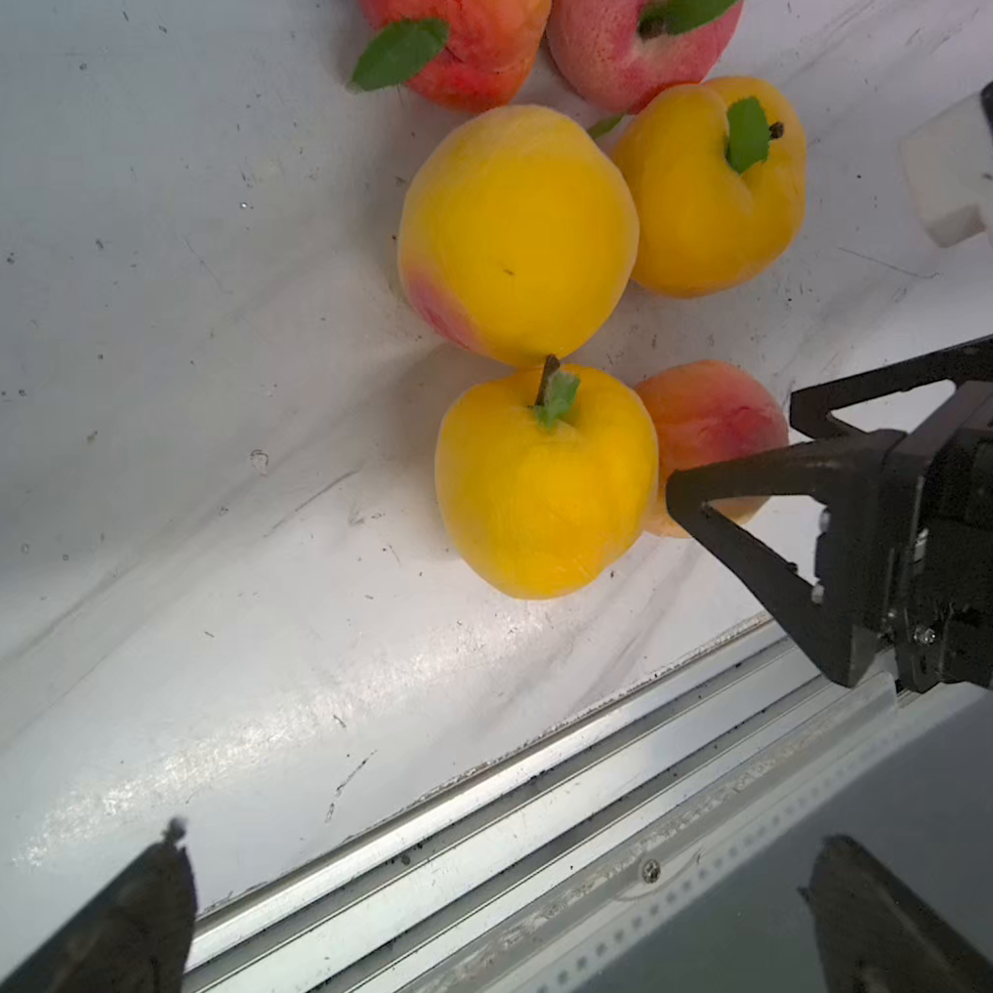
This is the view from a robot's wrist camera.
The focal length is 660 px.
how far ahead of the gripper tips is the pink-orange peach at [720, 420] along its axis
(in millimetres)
160 mm
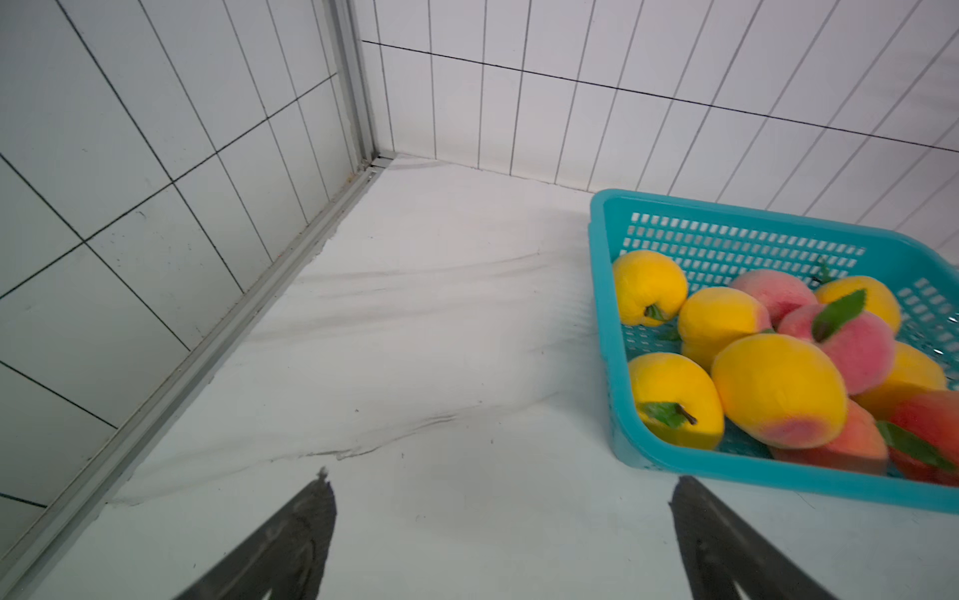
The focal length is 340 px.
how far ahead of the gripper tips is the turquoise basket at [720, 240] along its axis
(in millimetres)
281 mm
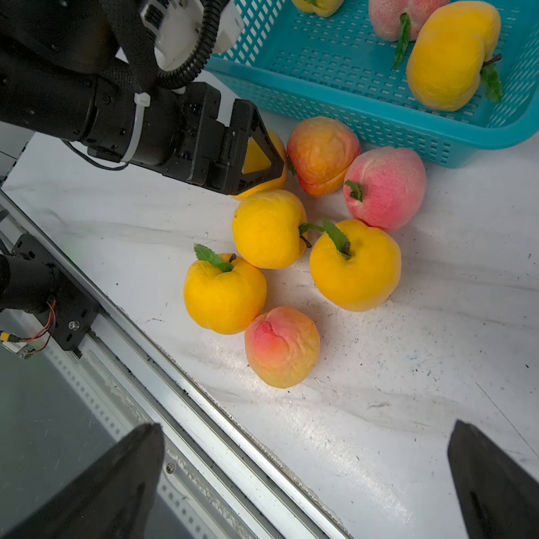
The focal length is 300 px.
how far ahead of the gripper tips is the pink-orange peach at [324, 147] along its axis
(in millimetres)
240 mm
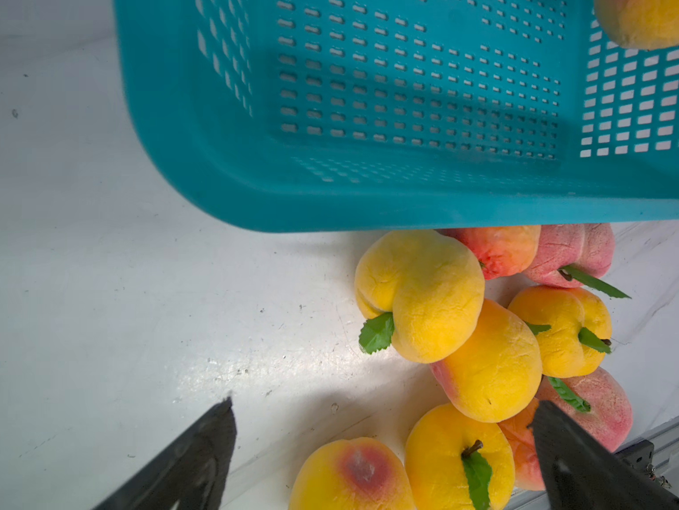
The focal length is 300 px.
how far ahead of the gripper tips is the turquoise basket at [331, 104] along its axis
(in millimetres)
143 mm
